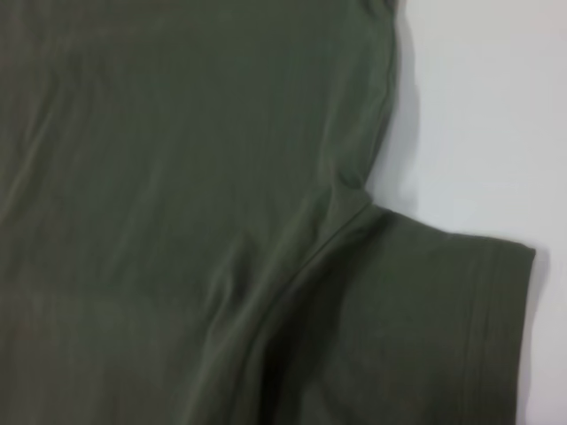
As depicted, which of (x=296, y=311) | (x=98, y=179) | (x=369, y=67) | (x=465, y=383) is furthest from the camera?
(x=98, y=179)

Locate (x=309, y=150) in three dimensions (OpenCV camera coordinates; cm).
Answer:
(1.1, -3.5, 28.9)

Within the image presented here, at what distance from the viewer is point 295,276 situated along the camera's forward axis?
255 millimetres

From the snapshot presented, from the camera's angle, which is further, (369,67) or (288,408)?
(369,67)

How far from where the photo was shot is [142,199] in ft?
1.05

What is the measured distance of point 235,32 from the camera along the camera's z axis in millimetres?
352

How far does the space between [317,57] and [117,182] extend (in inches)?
5.68

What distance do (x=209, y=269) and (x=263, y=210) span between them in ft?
0.14

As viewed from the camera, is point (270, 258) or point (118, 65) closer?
point (270, 258)

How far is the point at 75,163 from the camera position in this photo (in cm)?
35.5

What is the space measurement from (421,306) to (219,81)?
191 millimetres

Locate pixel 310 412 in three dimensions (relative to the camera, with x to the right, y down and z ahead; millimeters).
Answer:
(9, 85, 232)

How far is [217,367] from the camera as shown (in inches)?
9.59

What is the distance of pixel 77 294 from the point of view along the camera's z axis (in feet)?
1.01

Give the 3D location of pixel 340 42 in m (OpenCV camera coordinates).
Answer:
(0.030, -0.100, 0.312)

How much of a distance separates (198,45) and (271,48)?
0.186 feet

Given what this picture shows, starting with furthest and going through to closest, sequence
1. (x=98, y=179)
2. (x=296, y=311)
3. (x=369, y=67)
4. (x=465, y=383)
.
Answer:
1. (x=98, y=179)
2. (x=369, y=67)
3. (x=296, y=311)
4. (x=465, y=383)

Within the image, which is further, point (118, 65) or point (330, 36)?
point (118, 65)

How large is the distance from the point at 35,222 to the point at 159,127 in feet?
0.33

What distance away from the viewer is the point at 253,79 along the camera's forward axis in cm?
32.8

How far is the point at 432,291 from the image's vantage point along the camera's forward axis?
0.23 meters

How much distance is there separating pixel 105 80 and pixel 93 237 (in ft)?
0.41

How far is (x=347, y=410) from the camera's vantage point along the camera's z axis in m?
0.23
